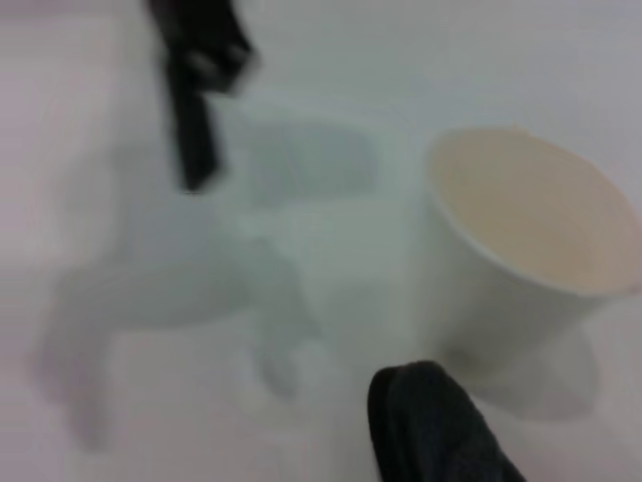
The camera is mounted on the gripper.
Question: Quick one: the spot at (x=433, y=85) or the spot at (x=538, y=449), which is farther out from the camera?
Answer: the spot at (x=433, y=85)

Question: Give me the range from the camera to the spot at (x=112, y=182).
Answer: 28.6cm

Question: Please estimate how far the spot at (x=610, y=440) lies from the spot at (x=538, y=449).
Answer: 3.3cm

Question: Tell me the distance from the viewpoint to the spot at (x=583, y=403).
Answer: 25.8cm

